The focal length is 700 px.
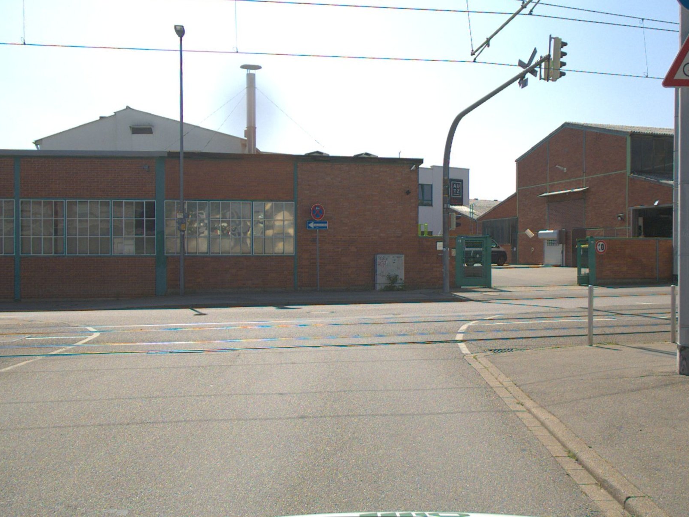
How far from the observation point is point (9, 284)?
26018 mm

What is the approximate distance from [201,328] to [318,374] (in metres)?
5.41

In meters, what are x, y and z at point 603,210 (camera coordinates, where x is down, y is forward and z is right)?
(-2.70, 40.56, 15.35)

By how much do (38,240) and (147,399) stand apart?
70.7 feet

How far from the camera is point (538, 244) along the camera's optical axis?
47.4 metres

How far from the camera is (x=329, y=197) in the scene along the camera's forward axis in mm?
27535

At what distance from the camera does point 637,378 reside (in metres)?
7.15

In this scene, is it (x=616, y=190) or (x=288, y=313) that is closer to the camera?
(x=288, y=313)

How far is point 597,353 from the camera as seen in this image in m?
9.17

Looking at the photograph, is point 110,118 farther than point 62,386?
Yes

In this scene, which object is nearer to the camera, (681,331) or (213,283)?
(681,331)

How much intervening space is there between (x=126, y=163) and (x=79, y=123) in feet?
61.6

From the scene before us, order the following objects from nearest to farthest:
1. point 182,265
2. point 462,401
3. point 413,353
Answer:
point 462,401 → point 413,353 → point 182,265

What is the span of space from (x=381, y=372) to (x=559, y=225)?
39.2m

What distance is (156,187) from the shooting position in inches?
1039

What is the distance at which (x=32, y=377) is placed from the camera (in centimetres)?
809

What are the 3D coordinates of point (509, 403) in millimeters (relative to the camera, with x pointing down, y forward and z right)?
(1345, 6691, 1600)

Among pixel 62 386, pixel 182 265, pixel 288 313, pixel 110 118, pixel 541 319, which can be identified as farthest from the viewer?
pixel 110 118

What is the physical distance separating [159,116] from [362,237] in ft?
65.9

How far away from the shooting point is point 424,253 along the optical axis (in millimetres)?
28355

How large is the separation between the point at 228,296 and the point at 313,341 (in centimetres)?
1327

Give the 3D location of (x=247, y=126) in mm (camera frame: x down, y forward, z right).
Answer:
(-4955, 27603, -3806)

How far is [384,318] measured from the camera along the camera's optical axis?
49.2 feet
